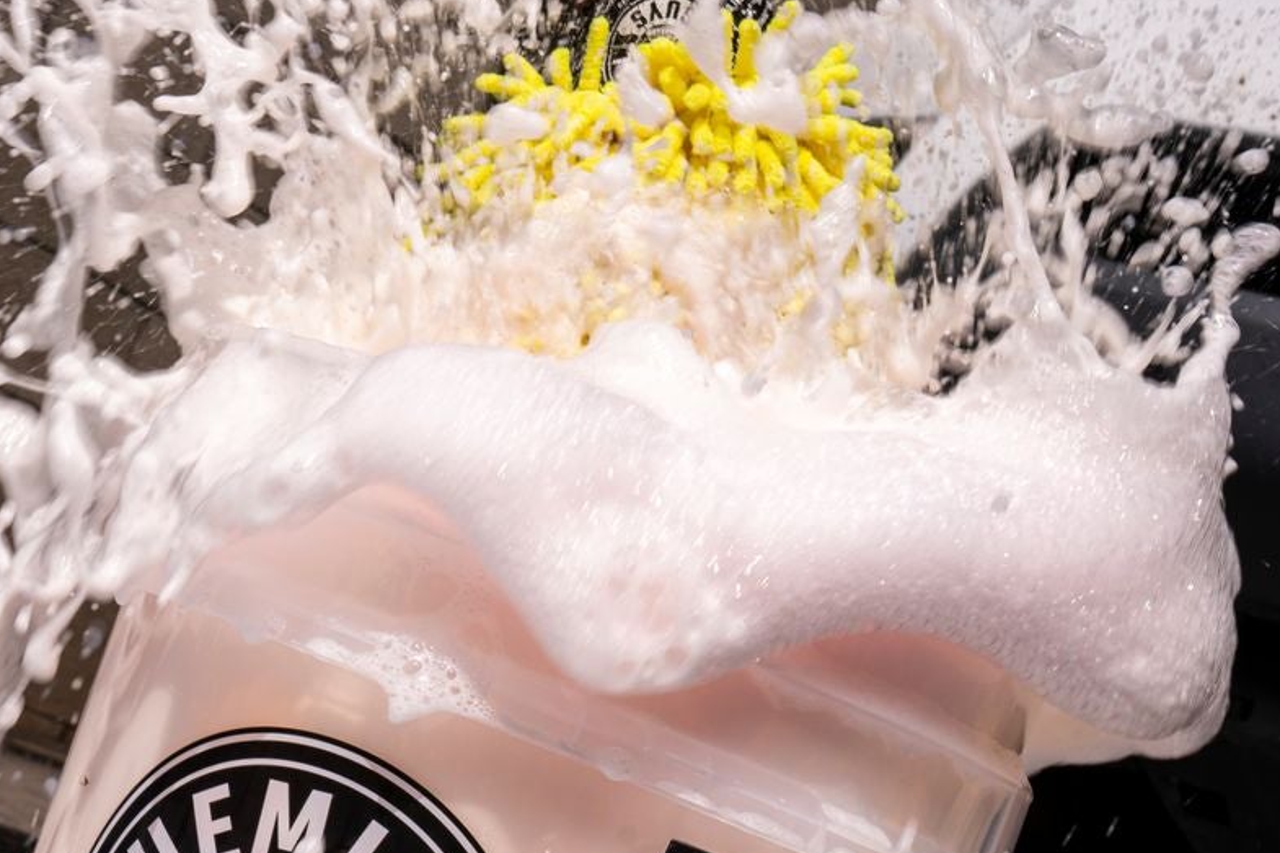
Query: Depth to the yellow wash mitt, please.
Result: 40.6 inches
